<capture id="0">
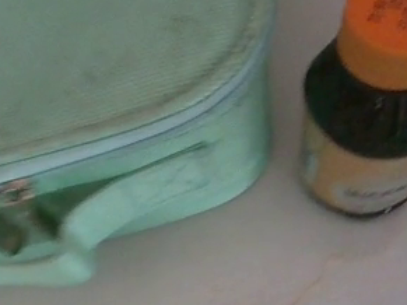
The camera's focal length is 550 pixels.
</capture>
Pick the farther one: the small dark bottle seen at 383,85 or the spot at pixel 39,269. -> The spot at pixel 39,269.
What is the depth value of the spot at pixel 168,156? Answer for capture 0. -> 16.7cm.
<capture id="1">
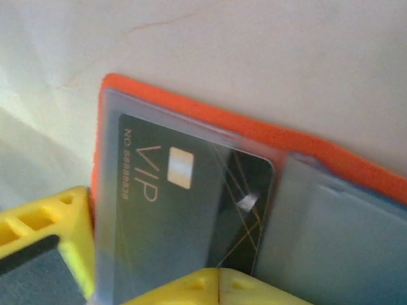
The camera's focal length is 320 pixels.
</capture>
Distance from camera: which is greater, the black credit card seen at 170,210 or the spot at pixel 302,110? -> The black credit card seen at 170,210.
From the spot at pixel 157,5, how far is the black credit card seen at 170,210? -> 6.1cm.
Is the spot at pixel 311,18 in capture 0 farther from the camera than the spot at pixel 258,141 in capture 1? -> Yes.
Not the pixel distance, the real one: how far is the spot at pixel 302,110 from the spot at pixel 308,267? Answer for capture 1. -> 3.9cm.
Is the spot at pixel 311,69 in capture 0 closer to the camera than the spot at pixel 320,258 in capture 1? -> No.
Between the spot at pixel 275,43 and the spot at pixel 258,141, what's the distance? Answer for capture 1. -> 2.4cm.
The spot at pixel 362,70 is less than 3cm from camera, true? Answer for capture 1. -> No.
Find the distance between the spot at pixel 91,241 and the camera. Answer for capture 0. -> 18.4cm.
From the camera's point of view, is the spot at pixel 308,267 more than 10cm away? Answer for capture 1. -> No.
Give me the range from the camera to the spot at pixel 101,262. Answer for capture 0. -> 22.5cm.
